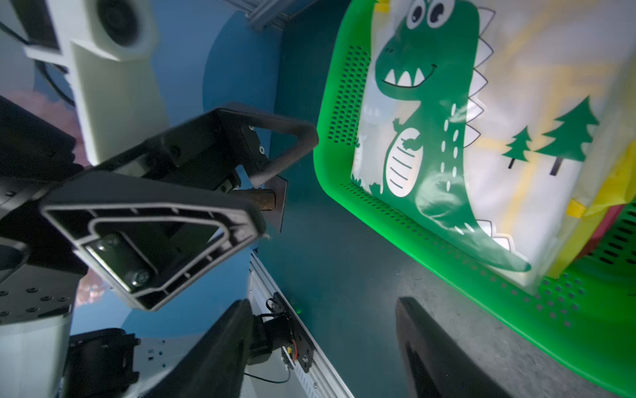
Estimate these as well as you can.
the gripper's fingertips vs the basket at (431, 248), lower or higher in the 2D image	Lower
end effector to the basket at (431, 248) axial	4 inches
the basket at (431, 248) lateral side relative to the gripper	Right
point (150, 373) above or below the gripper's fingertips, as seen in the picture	Below
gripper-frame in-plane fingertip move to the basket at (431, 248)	4 inches right / 2 inches down
